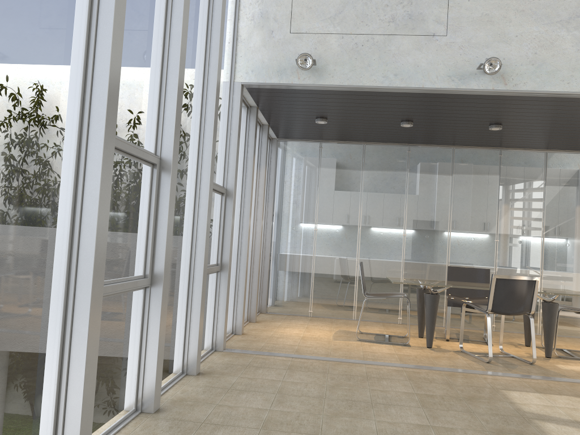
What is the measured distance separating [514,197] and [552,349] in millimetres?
2507

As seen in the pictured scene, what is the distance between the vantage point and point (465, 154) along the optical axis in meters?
7.51

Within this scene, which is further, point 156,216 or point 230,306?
point 230,306

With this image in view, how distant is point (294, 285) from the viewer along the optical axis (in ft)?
25.1

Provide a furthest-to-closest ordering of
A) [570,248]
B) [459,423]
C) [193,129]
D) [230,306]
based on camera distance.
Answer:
[570,248], [230,306], [193,129], [459,423]

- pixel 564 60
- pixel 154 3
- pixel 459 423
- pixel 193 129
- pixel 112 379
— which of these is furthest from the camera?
pixel 564 60

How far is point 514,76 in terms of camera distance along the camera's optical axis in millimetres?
4800

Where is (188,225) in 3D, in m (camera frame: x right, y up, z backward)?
(-0.81, -0.06, -3.99)

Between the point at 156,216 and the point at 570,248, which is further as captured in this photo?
the point at 570,248

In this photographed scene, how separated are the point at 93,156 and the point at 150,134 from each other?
86 cm

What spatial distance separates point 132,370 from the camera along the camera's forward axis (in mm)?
3067

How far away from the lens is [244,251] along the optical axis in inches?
233

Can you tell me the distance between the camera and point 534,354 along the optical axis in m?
5.23

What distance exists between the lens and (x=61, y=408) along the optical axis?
2.24 meters

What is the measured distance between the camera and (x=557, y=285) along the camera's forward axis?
23.9 ft

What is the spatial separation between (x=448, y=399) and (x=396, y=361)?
3.93 ft

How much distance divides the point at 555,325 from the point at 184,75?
485cm

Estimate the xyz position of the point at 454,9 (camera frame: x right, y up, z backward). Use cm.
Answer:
(160, 202, -489)

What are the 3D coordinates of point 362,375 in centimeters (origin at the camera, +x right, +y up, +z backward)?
(63, -138, -437)

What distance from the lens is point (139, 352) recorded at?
3143 mm

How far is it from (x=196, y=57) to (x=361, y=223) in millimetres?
4320

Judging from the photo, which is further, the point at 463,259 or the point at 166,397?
the point at 463,259

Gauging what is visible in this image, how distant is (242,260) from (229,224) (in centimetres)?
99
